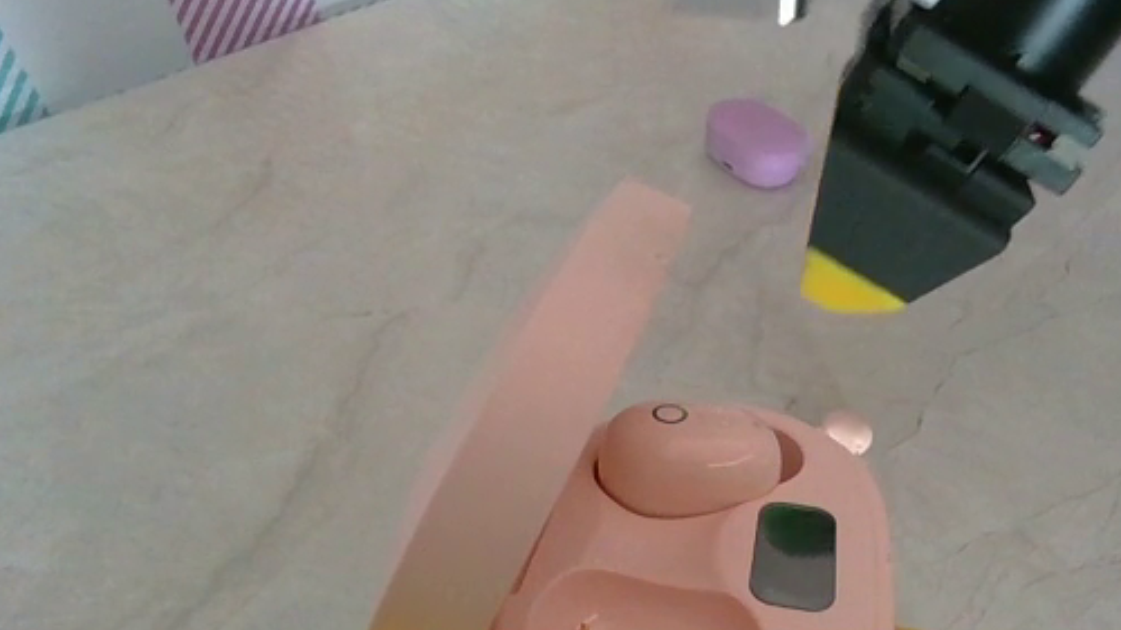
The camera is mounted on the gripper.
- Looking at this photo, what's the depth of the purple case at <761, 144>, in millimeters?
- The distance from the camera to the purple case at <761, 144> is 465mm.
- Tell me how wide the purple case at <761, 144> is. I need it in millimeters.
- The purple case at <761, 144> has a width of 58mm.
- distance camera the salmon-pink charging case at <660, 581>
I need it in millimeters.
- The camera sees the salmon-pink charging case at <660, 581> at a depth of 86mm.
